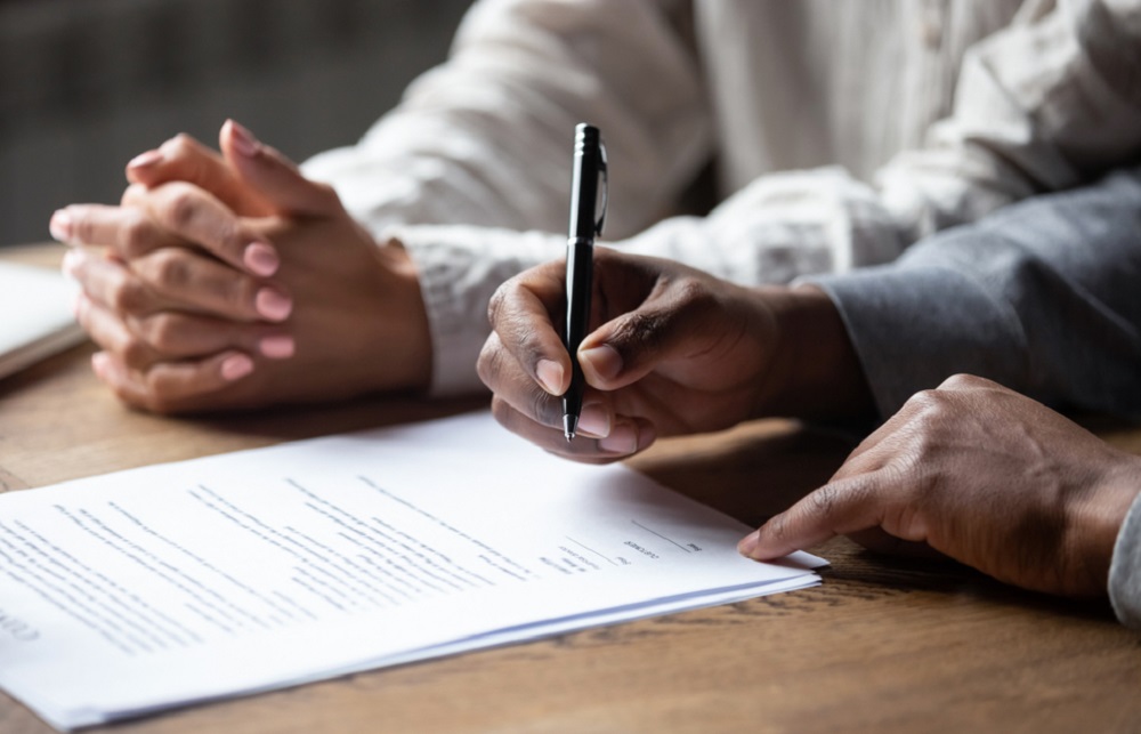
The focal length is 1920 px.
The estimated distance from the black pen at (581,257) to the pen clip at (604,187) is 41 mm.
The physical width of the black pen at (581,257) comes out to 11 mm.
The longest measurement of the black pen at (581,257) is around 135 mm.
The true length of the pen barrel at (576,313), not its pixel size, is 75 mm.
